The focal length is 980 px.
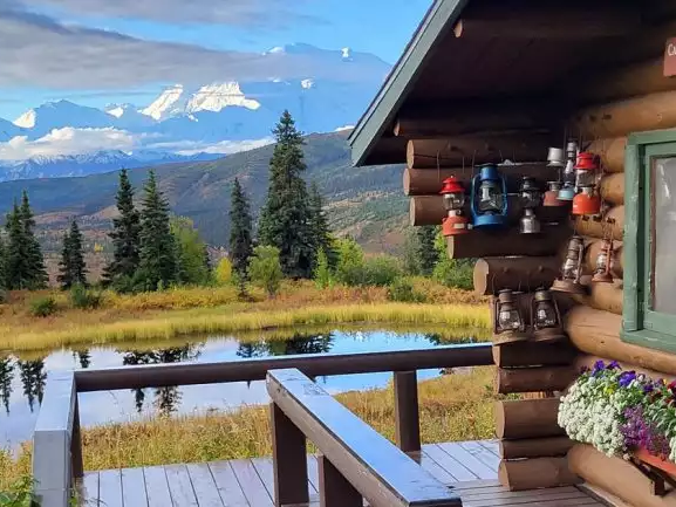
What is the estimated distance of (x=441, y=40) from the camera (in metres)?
4.76

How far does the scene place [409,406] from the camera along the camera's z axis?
21.2 ft

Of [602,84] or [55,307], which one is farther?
[55,307]

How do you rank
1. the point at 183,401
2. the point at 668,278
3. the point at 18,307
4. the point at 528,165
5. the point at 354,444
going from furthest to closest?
the point at 18,307 → the point at 183,401 → the point at 528,165 → the point at 668,278 → the point at 354,444

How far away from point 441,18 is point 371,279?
27.7m

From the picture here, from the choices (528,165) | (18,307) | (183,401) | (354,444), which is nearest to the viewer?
(354,444)

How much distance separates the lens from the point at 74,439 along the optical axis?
18.5 feet

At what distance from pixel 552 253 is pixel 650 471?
159 cm

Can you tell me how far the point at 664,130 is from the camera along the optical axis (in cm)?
461

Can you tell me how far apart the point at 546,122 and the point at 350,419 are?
2958 millimetres

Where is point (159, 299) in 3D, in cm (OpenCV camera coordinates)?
(-570, 146, 3152)

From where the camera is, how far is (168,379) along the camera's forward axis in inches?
234

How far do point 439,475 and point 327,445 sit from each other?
2.84m

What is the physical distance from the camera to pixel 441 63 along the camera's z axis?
506 centimetres

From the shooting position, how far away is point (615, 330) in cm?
509

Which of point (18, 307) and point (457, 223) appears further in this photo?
point (18, 307)

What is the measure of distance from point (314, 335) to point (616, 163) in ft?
79.0

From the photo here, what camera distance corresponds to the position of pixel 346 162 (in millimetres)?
72190

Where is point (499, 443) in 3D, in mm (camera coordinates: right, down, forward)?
(1000, 1174, 6052)

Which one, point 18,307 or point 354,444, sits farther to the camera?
point 18,307

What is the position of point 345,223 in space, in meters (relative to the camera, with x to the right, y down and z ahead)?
(0.37, -1.59, 51.19)

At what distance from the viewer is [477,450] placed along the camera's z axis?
21.6 feet

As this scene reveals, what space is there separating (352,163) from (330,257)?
1058 inches
